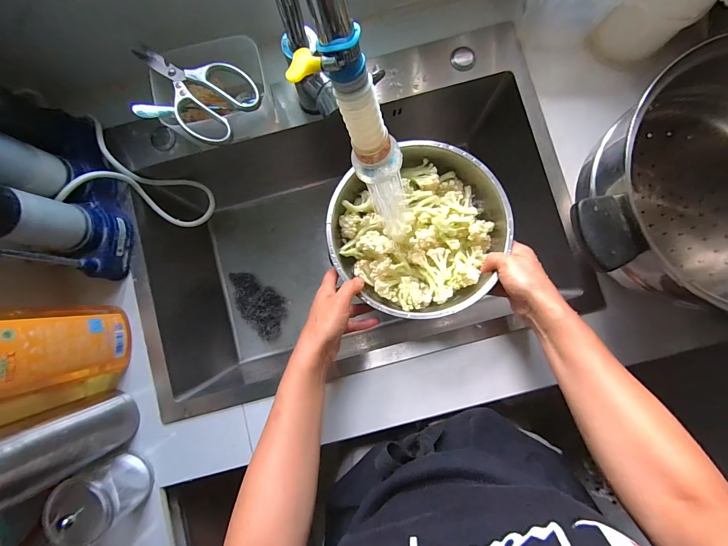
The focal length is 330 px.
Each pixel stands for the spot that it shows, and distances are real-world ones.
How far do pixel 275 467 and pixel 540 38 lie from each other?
66.1 cm

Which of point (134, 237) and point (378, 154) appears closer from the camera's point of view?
point (378, 154)

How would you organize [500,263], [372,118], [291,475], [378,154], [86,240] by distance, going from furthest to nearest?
[86,240] > [500,263] > [291,475] > [378,154] > [372,118]

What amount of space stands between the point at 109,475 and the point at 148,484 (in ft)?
0.164

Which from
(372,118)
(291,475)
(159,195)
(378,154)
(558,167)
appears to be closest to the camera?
(372,118)

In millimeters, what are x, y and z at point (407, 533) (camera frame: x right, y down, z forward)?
(33, 198, 252)

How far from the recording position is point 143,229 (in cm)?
51.0

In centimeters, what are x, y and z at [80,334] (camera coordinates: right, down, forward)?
(-33.8, 7.4, 39.6)

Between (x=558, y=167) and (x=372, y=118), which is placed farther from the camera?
(x=558, y=167)

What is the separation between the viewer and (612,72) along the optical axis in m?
0.503

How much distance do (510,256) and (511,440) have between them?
23.0 centimetres

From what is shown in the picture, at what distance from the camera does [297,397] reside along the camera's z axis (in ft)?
1.125

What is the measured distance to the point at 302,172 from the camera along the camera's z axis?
757 millimetres

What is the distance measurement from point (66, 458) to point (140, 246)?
277 millimetres

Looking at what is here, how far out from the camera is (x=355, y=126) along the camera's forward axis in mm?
249

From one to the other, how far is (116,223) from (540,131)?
2.060 feet

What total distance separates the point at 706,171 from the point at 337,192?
1.509ft

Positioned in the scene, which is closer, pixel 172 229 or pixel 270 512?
pixel 270 512

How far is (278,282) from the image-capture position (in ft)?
2.328

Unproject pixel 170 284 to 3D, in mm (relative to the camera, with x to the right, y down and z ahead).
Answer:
(-314, 19, 541)

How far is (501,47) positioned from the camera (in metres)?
0.599

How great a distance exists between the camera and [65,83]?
0.477 meters

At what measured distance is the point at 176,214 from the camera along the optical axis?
56.4 cm
